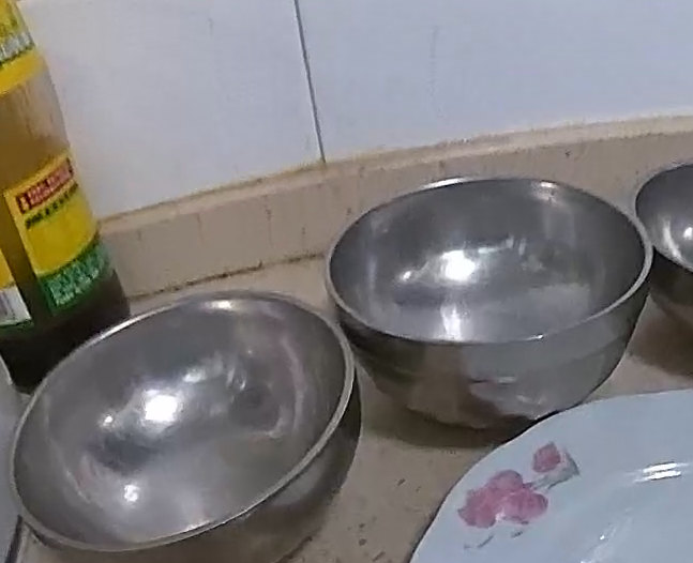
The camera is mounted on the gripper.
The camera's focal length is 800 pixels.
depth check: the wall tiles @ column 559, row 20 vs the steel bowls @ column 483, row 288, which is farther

the wall tiles

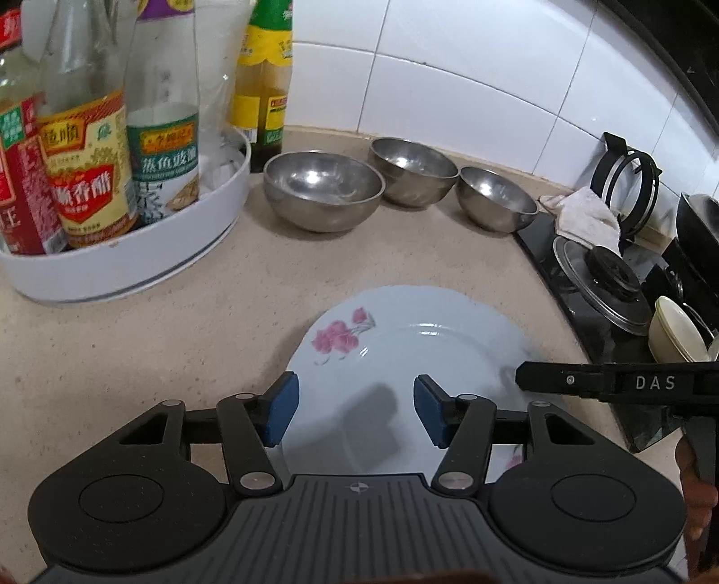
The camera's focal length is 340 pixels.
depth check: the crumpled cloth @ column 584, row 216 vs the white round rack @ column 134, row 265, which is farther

the crumpled cloth

